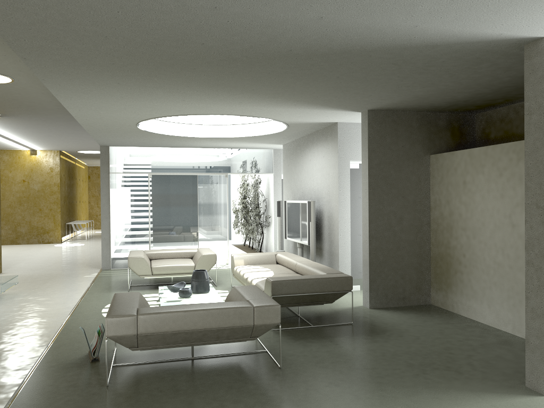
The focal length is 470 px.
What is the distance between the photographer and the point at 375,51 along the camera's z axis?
3.83 m

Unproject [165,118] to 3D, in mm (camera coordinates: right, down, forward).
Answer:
(-1908, -1537, 8441)

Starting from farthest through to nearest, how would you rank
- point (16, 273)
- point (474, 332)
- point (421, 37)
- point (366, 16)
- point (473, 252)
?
1. point (16, 273)
2. point (473, 252)
3. point (474, 332)
4. point (421, 37)
5. point (366, 16)

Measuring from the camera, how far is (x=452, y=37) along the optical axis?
3.53 meters

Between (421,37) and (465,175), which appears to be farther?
(465,175)

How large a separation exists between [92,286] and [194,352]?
14.2 feet

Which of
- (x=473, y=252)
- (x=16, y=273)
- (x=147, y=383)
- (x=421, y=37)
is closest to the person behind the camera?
(x=421, y=37)

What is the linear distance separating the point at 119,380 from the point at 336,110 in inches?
168

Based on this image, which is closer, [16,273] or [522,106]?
[522,106]

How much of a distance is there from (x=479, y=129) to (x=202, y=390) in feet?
17.3

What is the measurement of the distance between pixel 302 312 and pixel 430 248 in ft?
6.67

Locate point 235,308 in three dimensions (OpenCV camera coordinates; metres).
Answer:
(-0.32, 0.90, 4.07)

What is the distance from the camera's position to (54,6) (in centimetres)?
287

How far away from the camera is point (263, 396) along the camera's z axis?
3611 mm

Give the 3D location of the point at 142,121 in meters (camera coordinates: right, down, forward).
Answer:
(-1.95, -1.24, 7.09)

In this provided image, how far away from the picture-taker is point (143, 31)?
332cm

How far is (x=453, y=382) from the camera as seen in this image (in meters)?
3.83

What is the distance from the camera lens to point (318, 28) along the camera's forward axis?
10.8 feet

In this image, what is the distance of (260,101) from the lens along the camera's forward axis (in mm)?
5770

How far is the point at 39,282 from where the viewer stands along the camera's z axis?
8.77 metres

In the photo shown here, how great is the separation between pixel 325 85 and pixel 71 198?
16704mm

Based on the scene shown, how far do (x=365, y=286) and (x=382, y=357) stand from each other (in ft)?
6.89

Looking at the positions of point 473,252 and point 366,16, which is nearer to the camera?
point 366,16
